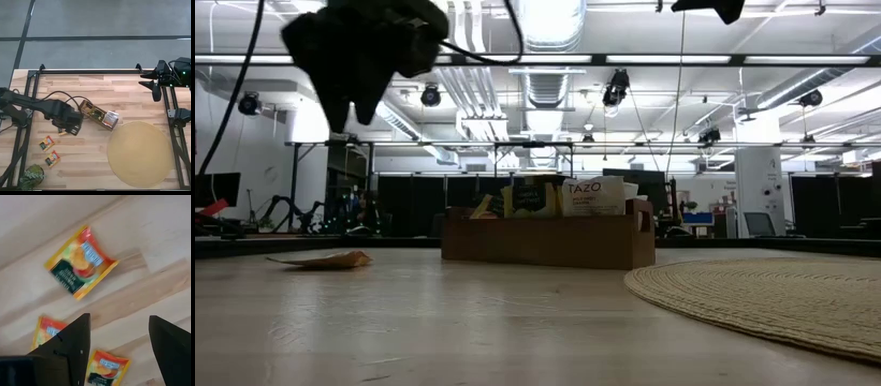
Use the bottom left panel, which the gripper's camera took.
the top loose tea sachet located at x=81, y=260 ahead of fingertips along the gripper's pointing direction	119 millimeters
the top loose tea sachet located at x=81, y=260 left-right relation to gripper	Left
